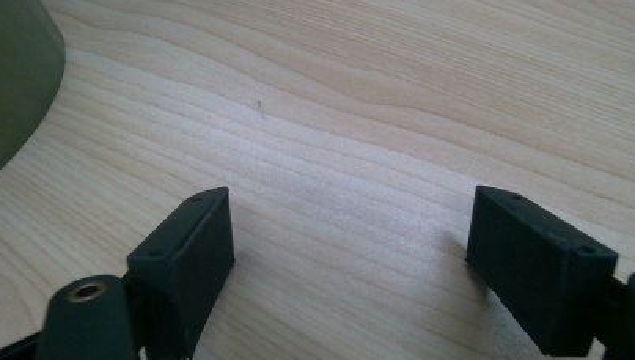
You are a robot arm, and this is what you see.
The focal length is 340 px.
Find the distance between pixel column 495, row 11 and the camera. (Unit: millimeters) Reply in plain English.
Relative to the camera, pixel column 495, row 11 sits at a depth of 164 millimeters.

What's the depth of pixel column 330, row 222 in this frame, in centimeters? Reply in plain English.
The depth of pixel column 330, row 222 is 11.2 centimeters.

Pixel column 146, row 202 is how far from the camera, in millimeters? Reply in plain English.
Pixel column 146, row 202 is at a depth of 116 millimeters.

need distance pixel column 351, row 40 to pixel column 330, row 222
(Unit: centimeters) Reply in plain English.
The distance from pixel column 351, row 40 to pixel column 330, row 222 is 8.9 centimeters.

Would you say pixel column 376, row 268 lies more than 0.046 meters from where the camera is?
Yes

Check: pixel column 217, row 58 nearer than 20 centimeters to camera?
Yes

